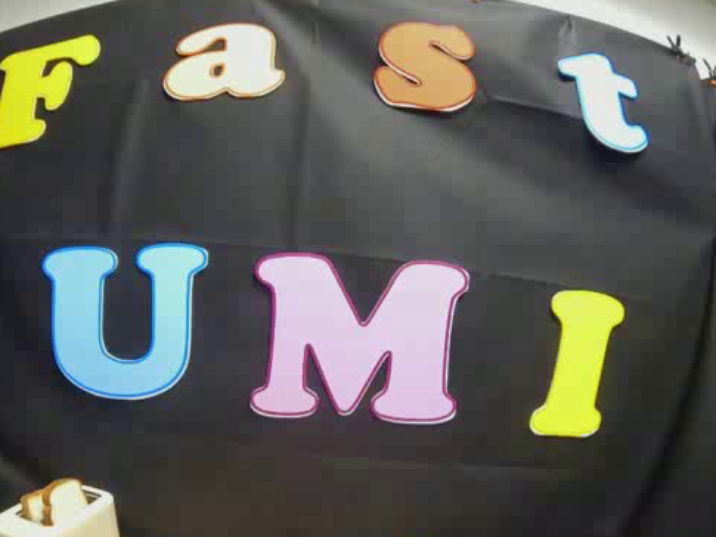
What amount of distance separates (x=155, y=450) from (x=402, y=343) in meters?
0.507

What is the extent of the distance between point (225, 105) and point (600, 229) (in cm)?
73.9

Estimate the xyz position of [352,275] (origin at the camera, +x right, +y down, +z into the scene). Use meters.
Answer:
(-0.010, 0.012, 0.817)

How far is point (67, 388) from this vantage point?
30.82 inches

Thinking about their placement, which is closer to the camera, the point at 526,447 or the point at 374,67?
the point at 526,447

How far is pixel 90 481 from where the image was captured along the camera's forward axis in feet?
2.503

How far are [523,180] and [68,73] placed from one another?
975 millimetres

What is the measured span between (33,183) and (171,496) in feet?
2.589

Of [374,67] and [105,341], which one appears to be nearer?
[105,341]

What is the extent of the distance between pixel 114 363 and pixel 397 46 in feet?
2.921

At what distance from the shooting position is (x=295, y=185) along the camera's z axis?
83.4 centimetres

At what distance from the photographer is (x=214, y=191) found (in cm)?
83.0

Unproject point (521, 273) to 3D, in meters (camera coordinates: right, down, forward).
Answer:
(0.289, 0.000, 0.827)

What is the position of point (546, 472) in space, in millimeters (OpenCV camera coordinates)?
(374, 416, 791)

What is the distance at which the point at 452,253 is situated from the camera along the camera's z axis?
2.712 ft

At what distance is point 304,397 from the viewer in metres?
0.792

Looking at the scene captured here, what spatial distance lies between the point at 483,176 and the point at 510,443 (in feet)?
1.800

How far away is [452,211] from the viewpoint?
835 mm

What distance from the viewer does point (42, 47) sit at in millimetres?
879

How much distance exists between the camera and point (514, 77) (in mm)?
873
